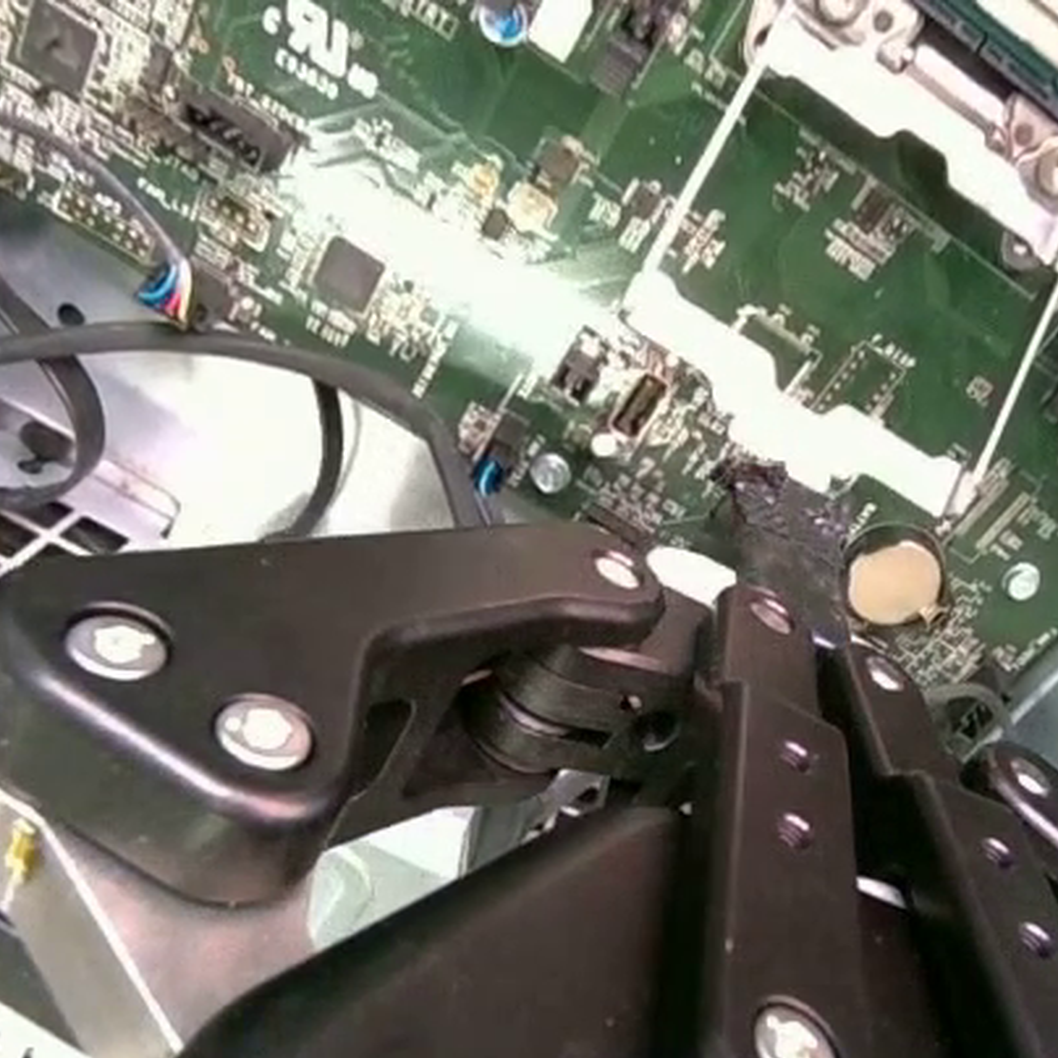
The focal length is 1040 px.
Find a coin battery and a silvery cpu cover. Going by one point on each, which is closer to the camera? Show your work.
Coin battery: at (886, 574), depth: about 21.5 cm
Silvery cpu cover: at (999, 145), depth: about 17.0 cm
Compare the depths: 17.0 < 21.5
Answer: silvery cpu cover
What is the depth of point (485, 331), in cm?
19.8
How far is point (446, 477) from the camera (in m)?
0.187
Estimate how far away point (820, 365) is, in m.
0.198
